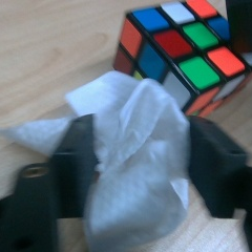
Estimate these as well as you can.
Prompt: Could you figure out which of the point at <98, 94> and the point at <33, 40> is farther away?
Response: The point at <33, 40>

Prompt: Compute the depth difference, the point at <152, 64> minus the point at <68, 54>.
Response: Approximately -58 millimetres

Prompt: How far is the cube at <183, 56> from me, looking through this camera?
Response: Approximately 105 millimetres

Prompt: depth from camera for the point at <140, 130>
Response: Approximately 88 millimetres

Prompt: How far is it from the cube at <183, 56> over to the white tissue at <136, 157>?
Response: Approximately 53 millimetres

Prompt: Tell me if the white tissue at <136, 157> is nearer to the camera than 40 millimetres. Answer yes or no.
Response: No

